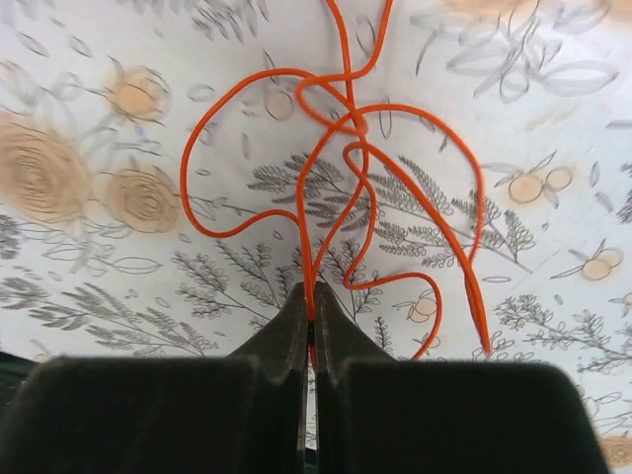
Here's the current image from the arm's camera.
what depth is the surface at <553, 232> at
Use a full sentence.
Seen from the camera, the surface at <553, 232> lies at a depth of 0.142m.

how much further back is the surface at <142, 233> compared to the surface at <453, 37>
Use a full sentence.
From the camera, the surface at <142, 233> is more distant than the surface at <453, 37> by 0.041m.

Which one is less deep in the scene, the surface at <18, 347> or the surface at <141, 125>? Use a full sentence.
In the comparison between the surface at <18, 347> and the surface at <141, 125>, the closer to the camera is the surface at <141, 125>.

